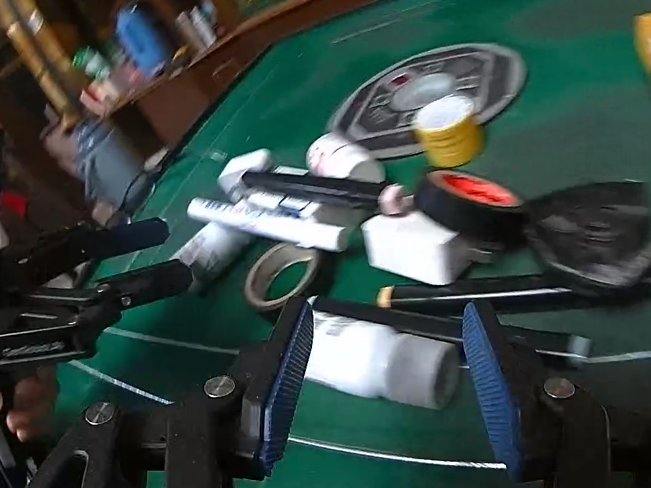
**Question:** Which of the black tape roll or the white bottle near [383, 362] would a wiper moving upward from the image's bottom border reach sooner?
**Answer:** the white bottle

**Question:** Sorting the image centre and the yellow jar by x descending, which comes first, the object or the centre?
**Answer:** the object

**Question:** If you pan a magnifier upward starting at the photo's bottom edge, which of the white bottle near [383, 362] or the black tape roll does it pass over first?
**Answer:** the white bottle

